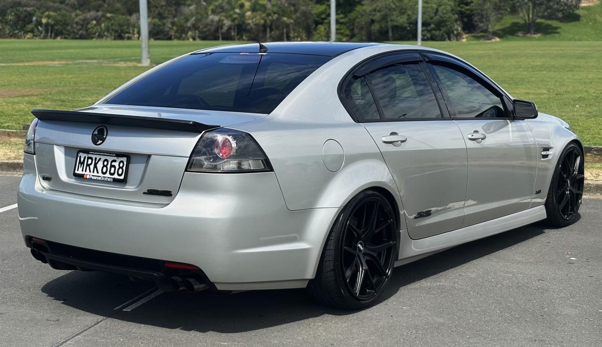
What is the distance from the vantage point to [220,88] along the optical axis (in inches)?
188

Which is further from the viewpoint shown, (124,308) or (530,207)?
(530,207)

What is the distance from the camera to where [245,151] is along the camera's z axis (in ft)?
13.0

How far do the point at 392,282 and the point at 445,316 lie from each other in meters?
0.78

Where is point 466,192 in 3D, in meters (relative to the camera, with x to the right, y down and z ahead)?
(1.13, 0.13, 5.38)

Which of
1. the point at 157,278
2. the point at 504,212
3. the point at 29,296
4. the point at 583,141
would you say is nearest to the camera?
the point at 157,278

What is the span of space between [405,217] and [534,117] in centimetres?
181

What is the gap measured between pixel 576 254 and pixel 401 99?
6.78ft

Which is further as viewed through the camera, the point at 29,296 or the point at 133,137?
the point at 29,296

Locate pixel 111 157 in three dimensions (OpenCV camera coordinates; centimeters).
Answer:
(-101, -9, 416)

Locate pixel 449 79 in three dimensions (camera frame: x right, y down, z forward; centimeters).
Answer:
(106, -67, 560)

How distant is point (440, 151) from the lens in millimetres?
5094

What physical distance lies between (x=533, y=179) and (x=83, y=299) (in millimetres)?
3524

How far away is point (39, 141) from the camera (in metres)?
4.49

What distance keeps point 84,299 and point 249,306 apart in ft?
3.35

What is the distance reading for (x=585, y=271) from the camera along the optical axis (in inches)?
218

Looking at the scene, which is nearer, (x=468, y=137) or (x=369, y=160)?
(x=369, y=160)

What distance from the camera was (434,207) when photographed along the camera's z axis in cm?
512

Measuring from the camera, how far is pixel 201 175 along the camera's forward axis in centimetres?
390

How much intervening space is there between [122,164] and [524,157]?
3230 millimetres

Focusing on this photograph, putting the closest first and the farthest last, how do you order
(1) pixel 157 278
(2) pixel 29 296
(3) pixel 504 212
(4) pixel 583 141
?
(1) pixel 157 278 → (2) pixel 29 296 → (3) pixel 504 212 → (4) pixel 583 141

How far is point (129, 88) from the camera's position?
5.14 m

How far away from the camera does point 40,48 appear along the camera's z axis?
6650cm
